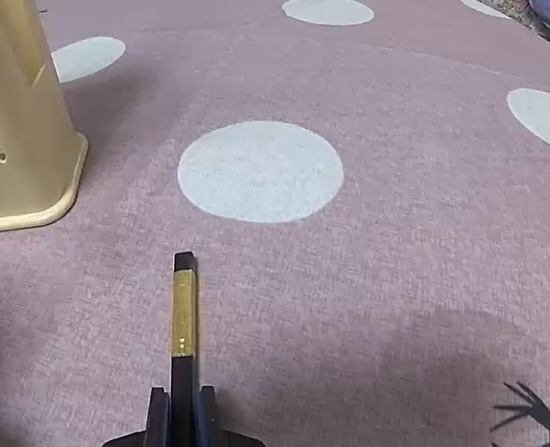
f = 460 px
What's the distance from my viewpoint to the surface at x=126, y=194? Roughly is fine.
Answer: 0.19 m.
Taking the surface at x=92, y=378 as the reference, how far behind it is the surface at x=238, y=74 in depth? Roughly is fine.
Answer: 0.13 m.
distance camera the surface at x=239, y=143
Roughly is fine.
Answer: 0.21 m.
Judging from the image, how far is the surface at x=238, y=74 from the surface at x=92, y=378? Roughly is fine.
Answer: 0.19 m.
